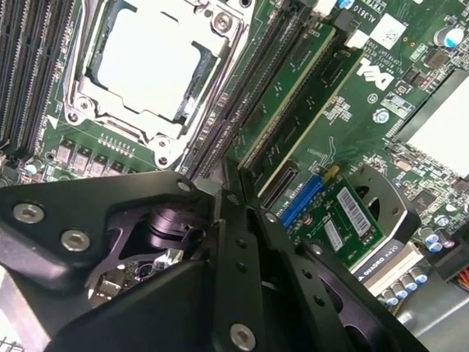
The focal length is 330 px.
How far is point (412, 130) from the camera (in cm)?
17.2
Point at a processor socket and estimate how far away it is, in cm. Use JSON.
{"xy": [159, 57], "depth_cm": 15.8}
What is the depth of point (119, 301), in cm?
7.0
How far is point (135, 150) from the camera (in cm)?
19.3
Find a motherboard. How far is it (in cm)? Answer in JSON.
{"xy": [293, 89], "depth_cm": 15.1}
